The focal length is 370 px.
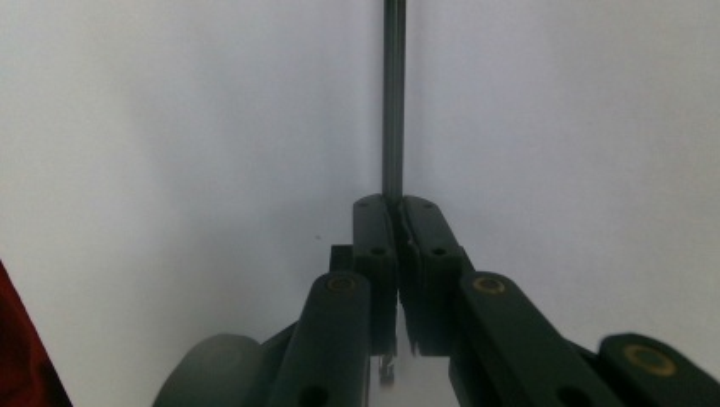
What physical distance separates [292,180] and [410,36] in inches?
2.21

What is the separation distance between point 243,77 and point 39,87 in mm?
65

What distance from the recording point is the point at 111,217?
120 mm

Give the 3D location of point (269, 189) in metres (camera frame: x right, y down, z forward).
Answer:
(-0.029, -0.004, 0.117)

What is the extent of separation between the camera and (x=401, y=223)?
9.2cm

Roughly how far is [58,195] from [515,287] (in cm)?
13.9

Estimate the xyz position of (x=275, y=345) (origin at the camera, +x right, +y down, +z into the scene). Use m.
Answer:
(-0.014, 0.024, 0.062)

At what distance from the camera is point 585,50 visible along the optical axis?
10.8cm

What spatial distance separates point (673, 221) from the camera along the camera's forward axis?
11.4 cm

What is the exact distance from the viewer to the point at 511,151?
0.370 feet

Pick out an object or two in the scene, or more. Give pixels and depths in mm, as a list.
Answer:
- thin dark pen (393,102): 106 mm

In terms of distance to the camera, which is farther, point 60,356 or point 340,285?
point 60,356

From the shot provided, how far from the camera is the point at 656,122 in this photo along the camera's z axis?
0.361 feet

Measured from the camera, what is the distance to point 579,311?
11.9cm

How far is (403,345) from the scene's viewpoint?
0.336ft

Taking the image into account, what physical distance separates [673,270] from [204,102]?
15.6 cm

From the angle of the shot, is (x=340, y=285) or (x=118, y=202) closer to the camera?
(x=340, y=285)
